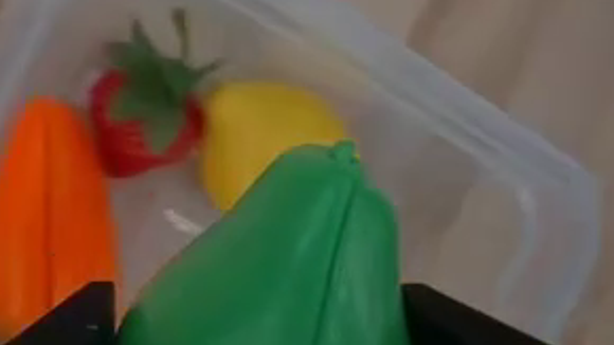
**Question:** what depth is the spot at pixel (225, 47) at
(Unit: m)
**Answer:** It's about 0.22 meters away.

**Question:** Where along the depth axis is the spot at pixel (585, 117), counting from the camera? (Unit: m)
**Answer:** It's 0.29 meters away.

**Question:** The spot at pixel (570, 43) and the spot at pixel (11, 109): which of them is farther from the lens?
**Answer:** The spot at pixel (570, 43), by depth.

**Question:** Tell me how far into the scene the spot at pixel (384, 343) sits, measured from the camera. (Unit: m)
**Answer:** Approximately 0.09 meters.

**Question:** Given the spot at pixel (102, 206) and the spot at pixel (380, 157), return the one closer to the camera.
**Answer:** The nearer one is the spot at pixel (102, 206).

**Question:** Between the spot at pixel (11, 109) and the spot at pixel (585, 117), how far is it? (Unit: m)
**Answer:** The distance is about 0.22 meters.

